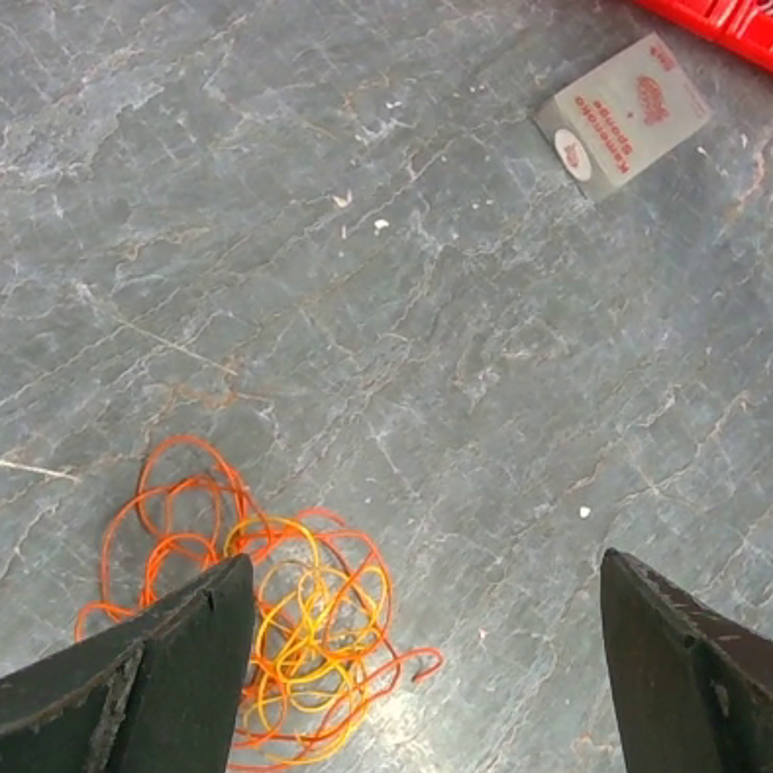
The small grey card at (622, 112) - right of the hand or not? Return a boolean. True
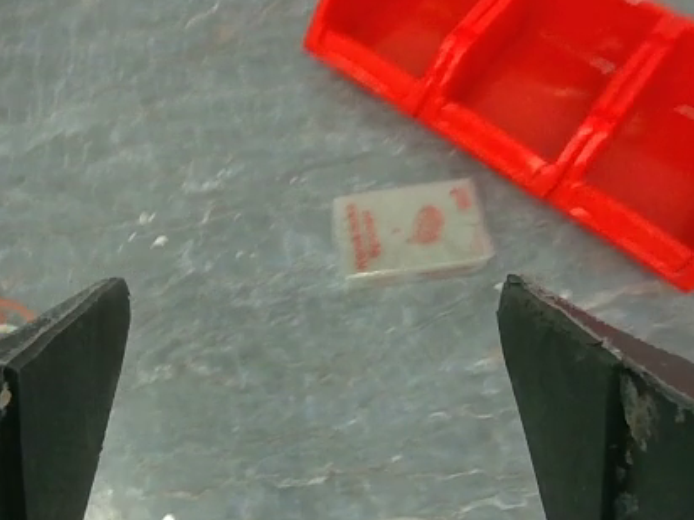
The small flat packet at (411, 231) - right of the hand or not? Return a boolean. True
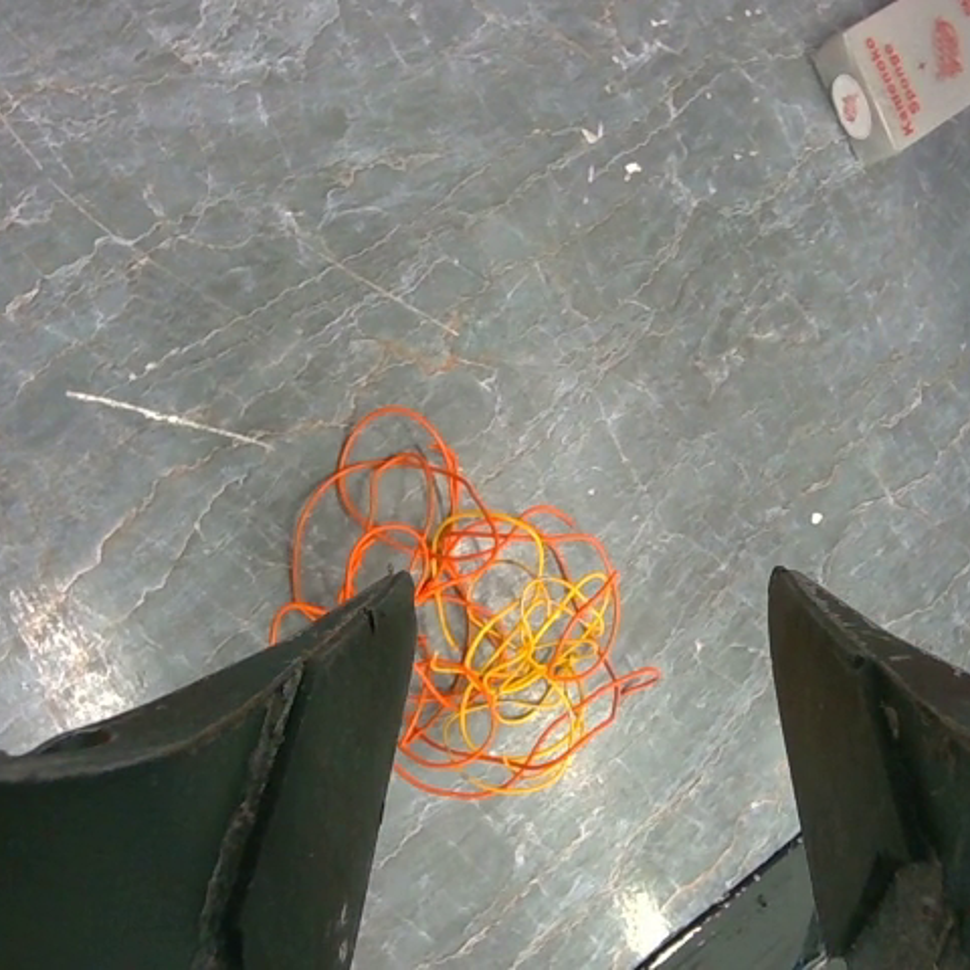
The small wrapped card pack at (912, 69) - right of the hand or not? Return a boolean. True
